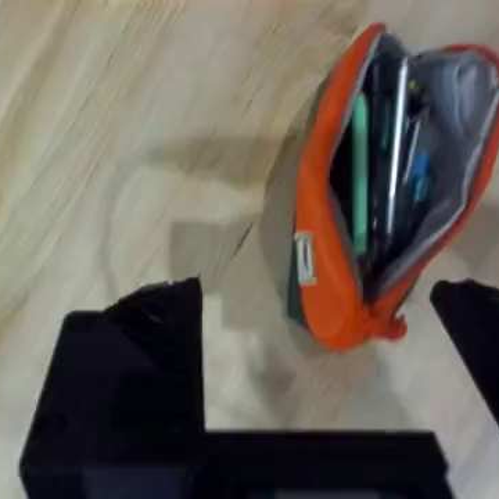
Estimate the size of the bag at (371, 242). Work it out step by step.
Actual size ≈ 21.9 cm
Edges: (338, 349), (433, 50)
Size in pixels = √((433 - 338)² + (349 - 50)²) = 314 px
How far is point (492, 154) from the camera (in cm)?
31.1
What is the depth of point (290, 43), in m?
0.404
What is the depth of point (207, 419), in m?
0.420
